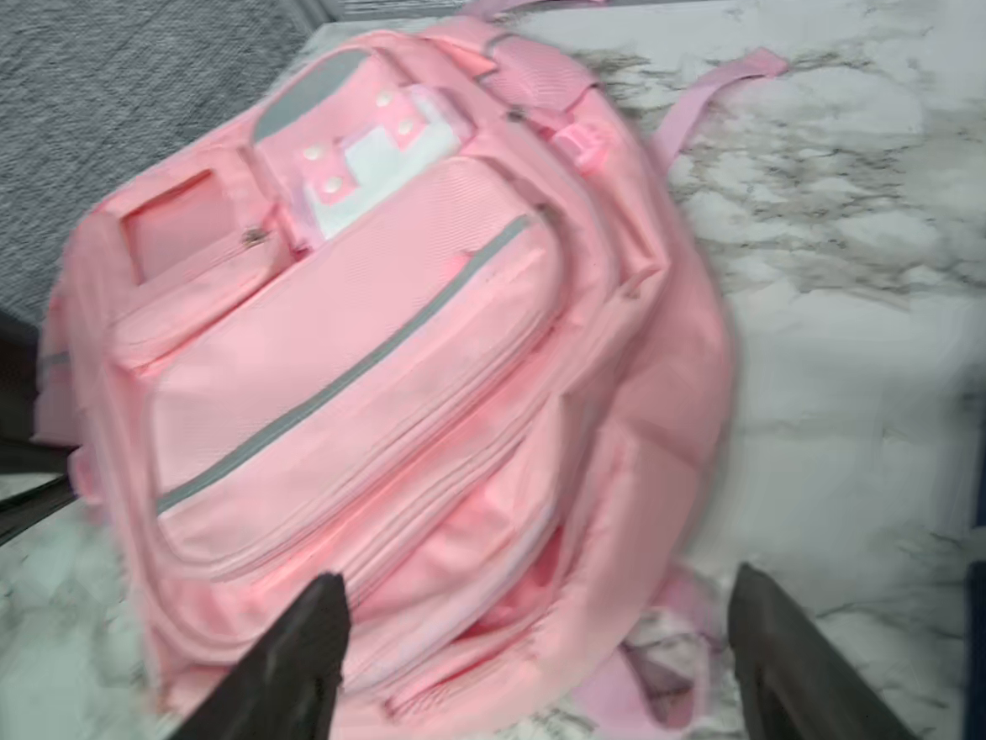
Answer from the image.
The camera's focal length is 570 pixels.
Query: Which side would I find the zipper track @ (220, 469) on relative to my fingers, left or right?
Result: left
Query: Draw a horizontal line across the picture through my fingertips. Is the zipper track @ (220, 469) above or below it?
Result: above
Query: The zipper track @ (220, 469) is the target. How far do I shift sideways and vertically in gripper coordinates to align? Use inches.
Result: left: 5.5 in and down: 3.3 in
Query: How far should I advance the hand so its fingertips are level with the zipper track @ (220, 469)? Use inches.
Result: 4.8 in
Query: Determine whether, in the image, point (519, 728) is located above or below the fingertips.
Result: below
